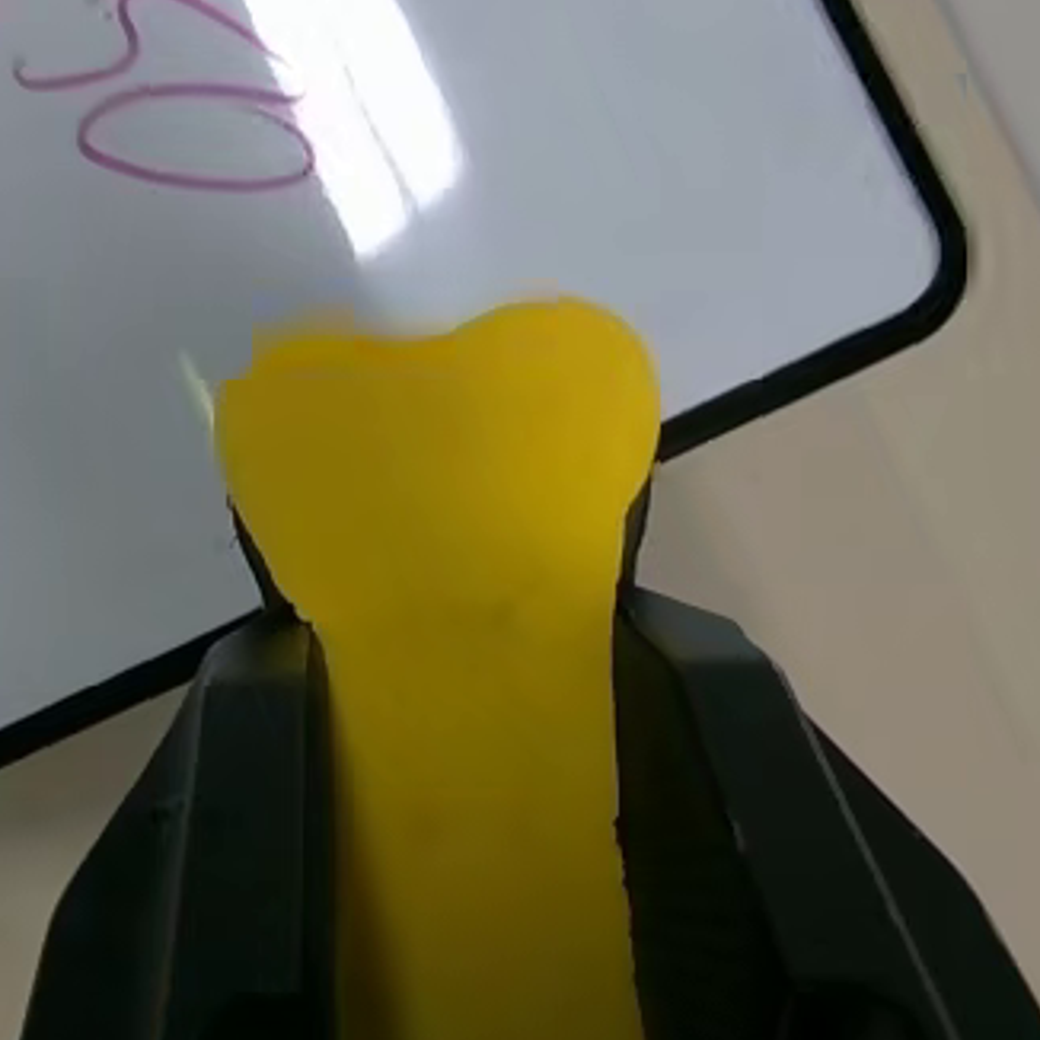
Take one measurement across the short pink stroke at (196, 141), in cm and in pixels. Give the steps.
Actual span ≈ 1.6 cm
Edges: (193, 190), (201, 85)
Apparent span = √((201 − 193)² + (190 − 85)²) = 105 px
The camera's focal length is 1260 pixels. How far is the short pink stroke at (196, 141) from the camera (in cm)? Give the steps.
Distance = focal length × actual span / apparent span = 1260 × 1.6 / 105 = 19.2 cm
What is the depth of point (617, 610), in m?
0.09
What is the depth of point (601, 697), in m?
0.09
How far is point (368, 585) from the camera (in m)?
0.09
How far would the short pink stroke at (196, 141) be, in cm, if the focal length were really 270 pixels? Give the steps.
Distance = focal length × actual span / apparent span = 270 × 1.6 / 105 = 4.1 cm
